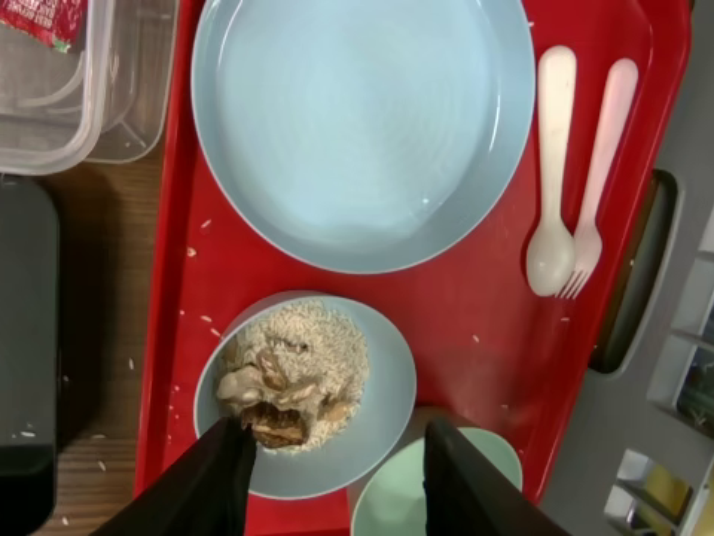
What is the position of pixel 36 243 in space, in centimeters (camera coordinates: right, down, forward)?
(-15.9, -1.2, 23.2)

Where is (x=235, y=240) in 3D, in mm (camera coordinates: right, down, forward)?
(-67, -15, 263)

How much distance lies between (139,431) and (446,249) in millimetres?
201

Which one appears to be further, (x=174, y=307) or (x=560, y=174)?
(x=560, y=174)

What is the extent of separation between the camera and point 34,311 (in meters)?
0.240

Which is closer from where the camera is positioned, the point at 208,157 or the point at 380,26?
the point at 208,157

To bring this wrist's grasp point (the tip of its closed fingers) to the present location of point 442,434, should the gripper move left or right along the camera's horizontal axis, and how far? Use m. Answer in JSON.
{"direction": "right", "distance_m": 0.019}

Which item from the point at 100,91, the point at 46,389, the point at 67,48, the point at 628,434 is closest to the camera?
the point at 100,91

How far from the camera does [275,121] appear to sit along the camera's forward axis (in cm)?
25.1

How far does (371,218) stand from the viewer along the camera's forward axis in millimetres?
282

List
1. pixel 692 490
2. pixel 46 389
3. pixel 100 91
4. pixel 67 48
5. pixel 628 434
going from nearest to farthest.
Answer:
1. pixel 100 91
2. pixel 67 48
3. pixel 46 389
4. pixel 692 490
5. pixel 628 434

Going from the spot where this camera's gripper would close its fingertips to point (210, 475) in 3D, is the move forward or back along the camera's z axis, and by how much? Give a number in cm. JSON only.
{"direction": "back", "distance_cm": 2.6}

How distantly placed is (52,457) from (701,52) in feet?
1.488

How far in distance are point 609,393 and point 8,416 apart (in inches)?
15.17

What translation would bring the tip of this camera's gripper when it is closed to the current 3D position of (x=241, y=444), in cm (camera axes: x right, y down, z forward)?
(-1.6, -0.2, -0.8)

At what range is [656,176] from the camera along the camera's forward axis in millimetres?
333

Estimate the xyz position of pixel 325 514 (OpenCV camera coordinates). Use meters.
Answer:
(-0.022, 0.171, 0.334)

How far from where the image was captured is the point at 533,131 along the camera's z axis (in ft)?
0.995

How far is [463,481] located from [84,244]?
23.6 cm

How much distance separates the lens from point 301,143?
10.17 inches

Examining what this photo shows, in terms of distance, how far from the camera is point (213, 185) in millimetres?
251

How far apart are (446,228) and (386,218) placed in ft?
0.119

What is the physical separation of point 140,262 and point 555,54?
10.35 inches

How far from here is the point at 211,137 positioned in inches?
9.11

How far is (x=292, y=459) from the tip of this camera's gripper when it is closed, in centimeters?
21.0

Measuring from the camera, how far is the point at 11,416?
250 millimetres

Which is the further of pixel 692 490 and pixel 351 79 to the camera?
pixel 692 490
